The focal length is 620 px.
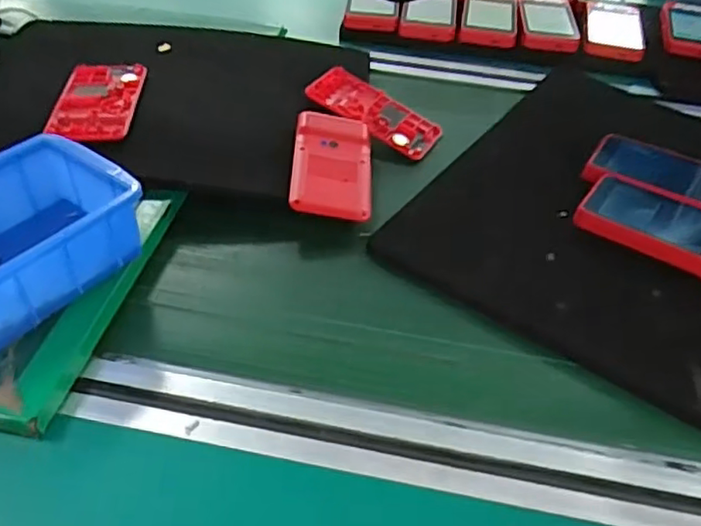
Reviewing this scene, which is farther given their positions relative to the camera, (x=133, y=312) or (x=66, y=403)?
(x=133, y=312)

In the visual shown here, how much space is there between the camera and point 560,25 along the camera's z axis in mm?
726

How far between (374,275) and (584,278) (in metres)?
0.147

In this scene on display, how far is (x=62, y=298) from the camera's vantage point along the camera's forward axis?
14.48 inches

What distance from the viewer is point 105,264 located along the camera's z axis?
0.382 meters

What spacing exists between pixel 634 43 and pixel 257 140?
482 mm

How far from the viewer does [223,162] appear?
1.560ft

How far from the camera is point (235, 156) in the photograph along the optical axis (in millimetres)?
483

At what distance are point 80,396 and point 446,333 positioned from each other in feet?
0.746

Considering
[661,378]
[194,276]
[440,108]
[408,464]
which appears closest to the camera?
[408,464]

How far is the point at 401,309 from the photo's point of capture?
0.425 meters

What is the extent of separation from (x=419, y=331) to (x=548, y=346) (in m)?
0.083

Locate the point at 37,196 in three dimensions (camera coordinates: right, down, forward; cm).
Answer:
(-21.3, -4.6, 42.0)

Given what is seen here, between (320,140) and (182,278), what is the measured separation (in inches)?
6.46

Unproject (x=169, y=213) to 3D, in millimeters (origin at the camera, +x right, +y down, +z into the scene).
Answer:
(-130, -36, 444)

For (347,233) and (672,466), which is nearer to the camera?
(672,466)

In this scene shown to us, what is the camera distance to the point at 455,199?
49.2cm

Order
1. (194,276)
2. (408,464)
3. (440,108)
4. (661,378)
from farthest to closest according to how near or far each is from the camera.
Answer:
(440,108), (194,276), (661,378), (408,464)

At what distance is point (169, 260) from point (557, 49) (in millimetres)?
502

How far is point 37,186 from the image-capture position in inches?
16.42

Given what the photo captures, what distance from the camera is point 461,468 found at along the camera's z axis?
0.334 meters

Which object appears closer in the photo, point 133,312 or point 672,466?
point 672,466

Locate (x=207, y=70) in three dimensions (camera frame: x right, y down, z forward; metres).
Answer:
(-0.134, -0.181, 0.578)
